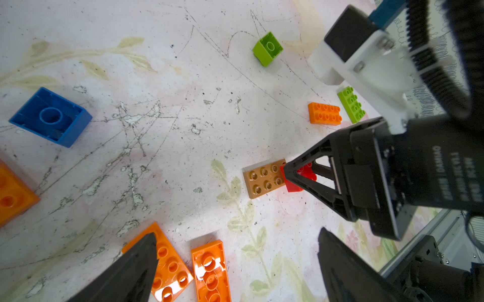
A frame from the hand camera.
Input: Determine whether the green square near (268,48) is wider than 0.8 in.
Output: yes
Input: Which is farther away in this picture, the green square near (268,48) or the blue square near (49,115)?
Output: the green square
